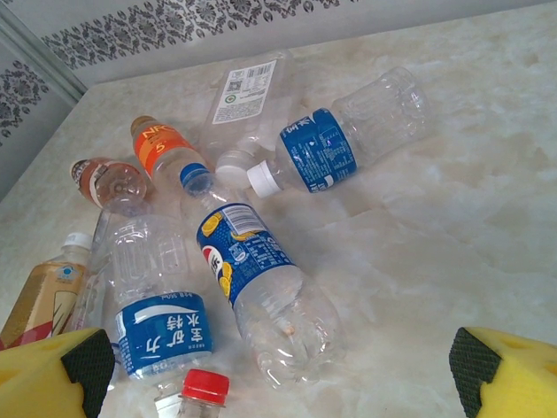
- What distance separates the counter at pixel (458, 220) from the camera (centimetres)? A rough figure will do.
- 26 cm
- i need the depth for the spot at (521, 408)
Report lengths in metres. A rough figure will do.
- 0.07 m
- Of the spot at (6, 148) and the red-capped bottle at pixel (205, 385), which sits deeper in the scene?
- The spot at (6, 148)
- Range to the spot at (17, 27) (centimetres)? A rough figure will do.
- 63 cm
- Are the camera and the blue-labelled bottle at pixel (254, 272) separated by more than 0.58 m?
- No
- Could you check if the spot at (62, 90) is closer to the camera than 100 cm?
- Yes
